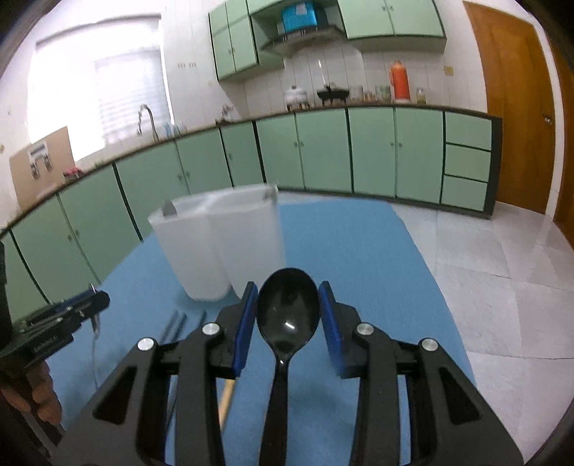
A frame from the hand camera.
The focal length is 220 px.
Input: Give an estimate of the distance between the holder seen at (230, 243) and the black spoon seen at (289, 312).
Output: Around 127 millimetres.
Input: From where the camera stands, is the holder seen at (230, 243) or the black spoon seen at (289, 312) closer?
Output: It looks like the black spoon is nearer.
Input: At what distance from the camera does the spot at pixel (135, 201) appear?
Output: 1194 millimetres.
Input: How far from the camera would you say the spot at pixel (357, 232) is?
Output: Roughly 362 millimetres from the viewpoint.
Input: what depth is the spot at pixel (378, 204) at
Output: Roughly 448 millimetres from the viewpoint.
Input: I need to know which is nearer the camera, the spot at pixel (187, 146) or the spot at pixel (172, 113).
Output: That's the spot at pixel (187, 146).
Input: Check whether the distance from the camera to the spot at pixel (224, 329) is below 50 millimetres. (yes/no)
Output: No
